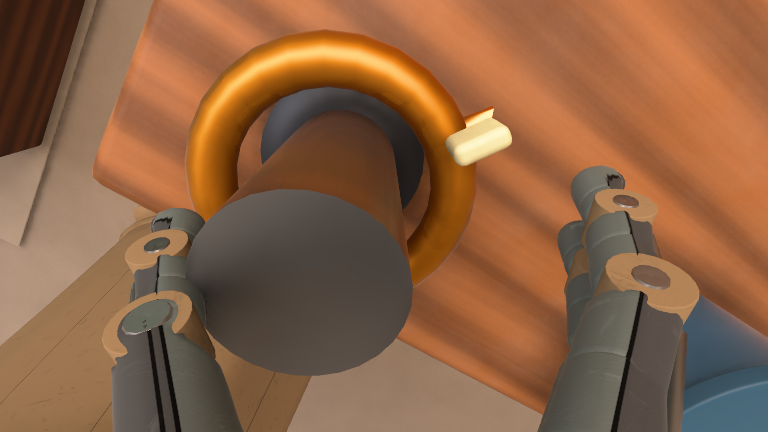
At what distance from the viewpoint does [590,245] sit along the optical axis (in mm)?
85

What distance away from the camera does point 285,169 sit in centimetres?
9.5

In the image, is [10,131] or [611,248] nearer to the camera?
[611,248]

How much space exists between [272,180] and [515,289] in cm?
20.8

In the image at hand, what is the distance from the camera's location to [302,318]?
0.095m

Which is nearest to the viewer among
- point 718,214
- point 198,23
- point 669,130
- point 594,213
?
point 594,213

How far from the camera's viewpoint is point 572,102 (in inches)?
7.86

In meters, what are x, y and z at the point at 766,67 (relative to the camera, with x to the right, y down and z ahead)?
(0.201, -0.078, 0.193)

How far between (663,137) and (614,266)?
18.7 cm

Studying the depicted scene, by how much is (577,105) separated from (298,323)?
7.35 inches

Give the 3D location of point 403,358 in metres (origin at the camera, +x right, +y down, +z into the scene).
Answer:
(0.070, 0.510, 1.319)

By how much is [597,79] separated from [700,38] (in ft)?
0.170

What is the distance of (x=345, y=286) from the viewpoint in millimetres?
91

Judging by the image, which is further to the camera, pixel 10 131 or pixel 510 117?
pixel 10 131

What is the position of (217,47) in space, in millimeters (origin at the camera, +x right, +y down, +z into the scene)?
(-84, -85, 186)

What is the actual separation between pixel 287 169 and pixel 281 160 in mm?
12

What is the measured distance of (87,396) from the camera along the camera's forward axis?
1.269ft

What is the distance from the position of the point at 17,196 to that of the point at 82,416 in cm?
102.1

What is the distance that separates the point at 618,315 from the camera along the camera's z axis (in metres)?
0.061

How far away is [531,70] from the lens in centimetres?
19.3

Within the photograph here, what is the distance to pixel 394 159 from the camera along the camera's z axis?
0.571 feet

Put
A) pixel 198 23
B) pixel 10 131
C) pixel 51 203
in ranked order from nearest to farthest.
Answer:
pixel 198 23, pixel 10 131, pixel 51 203
